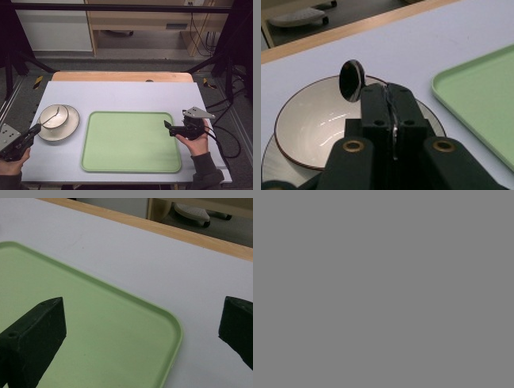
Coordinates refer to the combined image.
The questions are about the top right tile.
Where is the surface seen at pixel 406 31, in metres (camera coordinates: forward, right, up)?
(0.479, 0.033, 0.117)

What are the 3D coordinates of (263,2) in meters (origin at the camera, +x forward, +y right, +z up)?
(1.261, -0.641, 0.478)

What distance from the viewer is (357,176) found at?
0.199 feet

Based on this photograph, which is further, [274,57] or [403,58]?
[274,57]

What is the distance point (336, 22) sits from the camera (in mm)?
1863

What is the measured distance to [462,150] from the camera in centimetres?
7.3

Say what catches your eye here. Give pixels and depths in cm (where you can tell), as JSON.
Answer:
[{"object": "white bowl", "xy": [307, 123], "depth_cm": 24.9}, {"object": "metal spoon", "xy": [353, 80]}]

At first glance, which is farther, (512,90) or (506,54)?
(506,54)

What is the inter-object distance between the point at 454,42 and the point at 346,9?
68.69 inches

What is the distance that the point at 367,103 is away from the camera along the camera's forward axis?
0.320 ft

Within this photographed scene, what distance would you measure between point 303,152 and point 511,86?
0.871 feet

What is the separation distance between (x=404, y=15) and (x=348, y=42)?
0.179 m

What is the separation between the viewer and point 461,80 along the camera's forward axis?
0.359 metres

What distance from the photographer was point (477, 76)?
0.363 meters

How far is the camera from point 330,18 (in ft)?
6.298

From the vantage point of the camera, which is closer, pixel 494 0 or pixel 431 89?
pixel 431 89

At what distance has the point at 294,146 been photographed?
0.225 m

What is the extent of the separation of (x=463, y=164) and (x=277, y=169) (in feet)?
0.727
